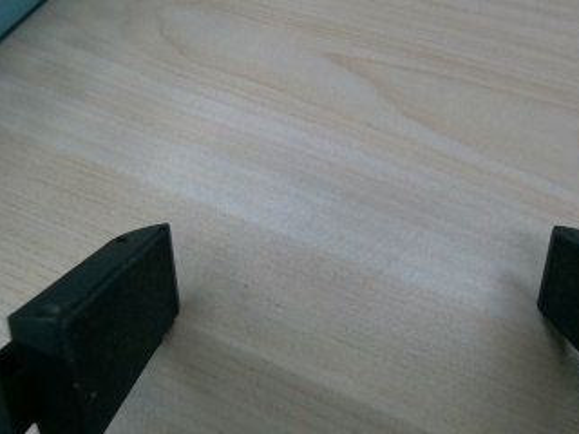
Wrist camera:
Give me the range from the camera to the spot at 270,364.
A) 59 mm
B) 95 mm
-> B) 95 mm
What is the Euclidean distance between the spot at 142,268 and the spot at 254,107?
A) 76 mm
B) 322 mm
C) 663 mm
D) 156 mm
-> A) 76 mm
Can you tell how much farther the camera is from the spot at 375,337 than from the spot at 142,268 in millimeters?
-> 21 mm
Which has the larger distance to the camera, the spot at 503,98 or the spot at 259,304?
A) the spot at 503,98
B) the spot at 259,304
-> A) the spot at 503,98
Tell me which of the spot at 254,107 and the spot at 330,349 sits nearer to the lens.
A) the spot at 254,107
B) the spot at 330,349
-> B) the spot at 330,349
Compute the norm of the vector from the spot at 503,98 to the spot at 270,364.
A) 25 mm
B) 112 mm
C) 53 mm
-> B) 112 mm
